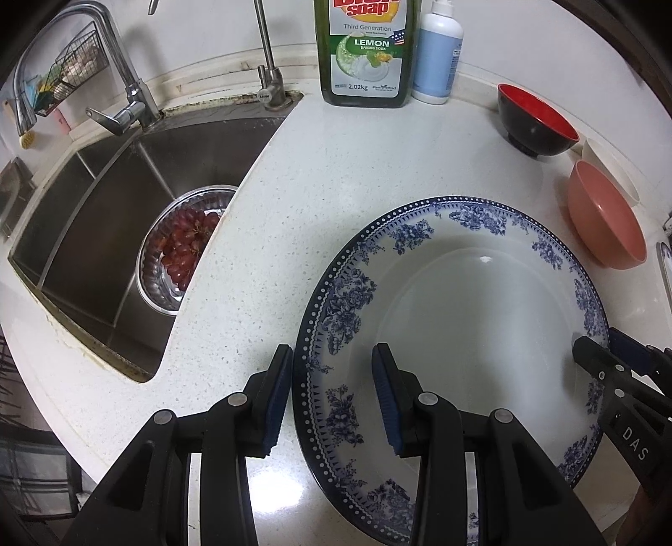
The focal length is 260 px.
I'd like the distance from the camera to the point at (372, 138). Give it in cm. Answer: Estimated at 22.8 cm.
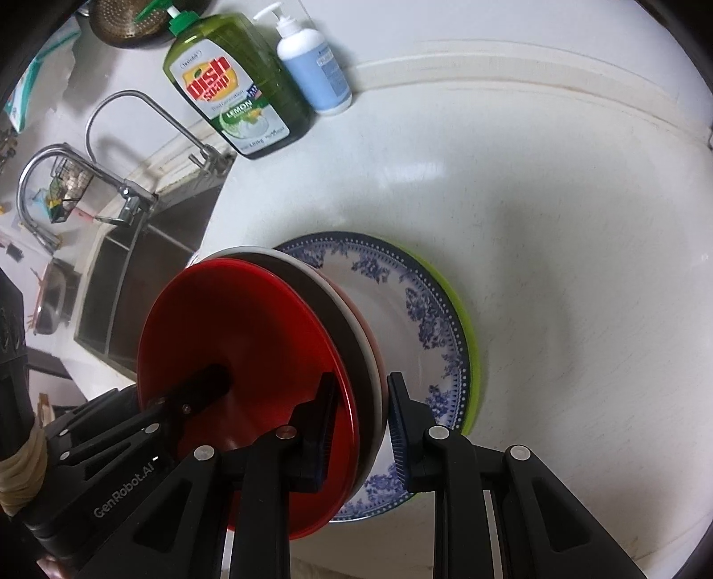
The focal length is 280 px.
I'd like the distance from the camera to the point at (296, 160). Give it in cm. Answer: Estimated at 30.0 cm.
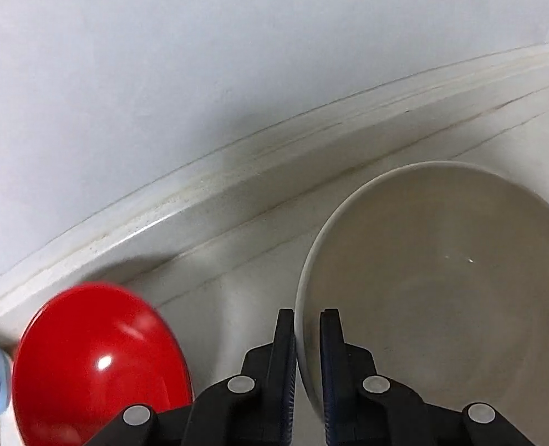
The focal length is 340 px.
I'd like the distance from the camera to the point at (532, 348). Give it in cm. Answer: Estimated at 11.9 cm.
